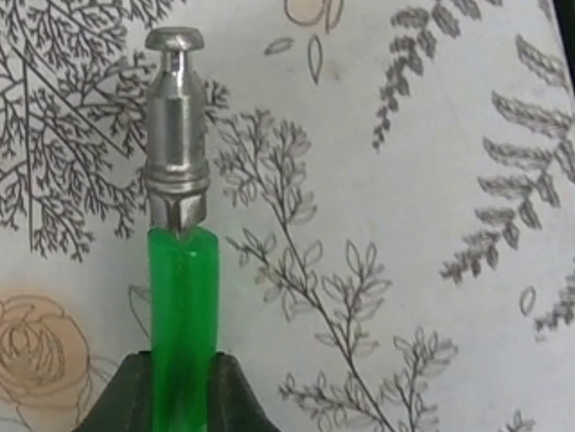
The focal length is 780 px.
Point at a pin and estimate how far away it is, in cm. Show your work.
Position in the image: (176, 119)
Opposite edges: (176, 27), (176, 231)
Size in pixels = 231 - 27 = 204 px
Physical size ≈ 3.6 cm
Distance = focal length × physical size / size in pixels = 780 × 3.6 / 204 = 13.8 cm
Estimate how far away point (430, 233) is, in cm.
14.3
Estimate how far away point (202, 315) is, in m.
0.14
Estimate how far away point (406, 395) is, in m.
0.15
